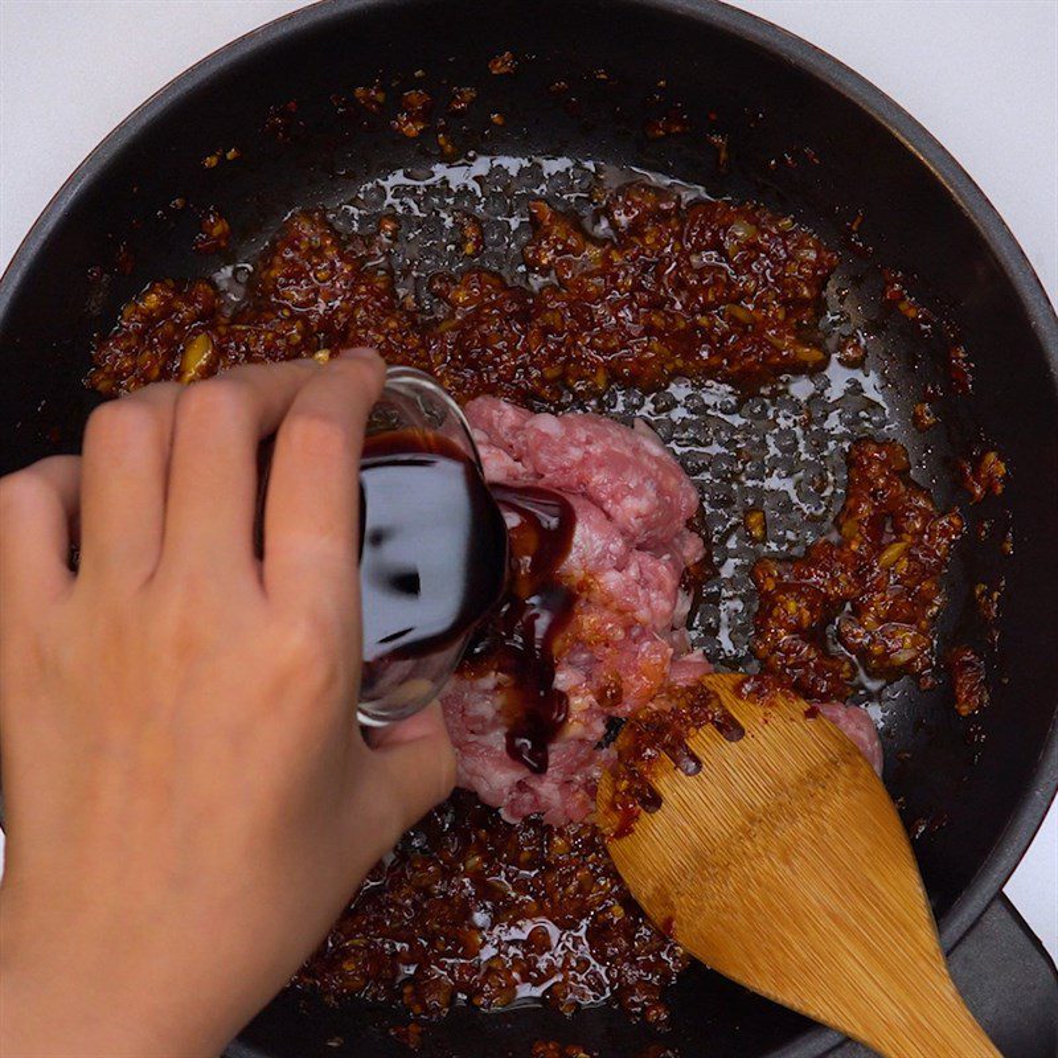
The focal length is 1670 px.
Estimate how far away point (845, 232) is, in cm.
44.6
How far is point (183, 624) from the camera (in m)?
0.302
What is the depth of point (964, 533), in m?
0.445
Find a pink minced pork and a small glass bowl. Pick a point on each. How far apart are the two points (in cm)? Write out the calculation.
Pink minced pork: pixel (605, 607), depth ≈ 41.4 cm
Small glass bowl: pixel (439, 664), depth ≈ 35.8 cm
Difference across the image ≈ 3.9 cm
Depth difference = 41.4 - 35.8 = 5.6 cm
Total distance = √(difference across the image² + depth difference²) = √(3.9² + 5.6²) = 6.8 cm
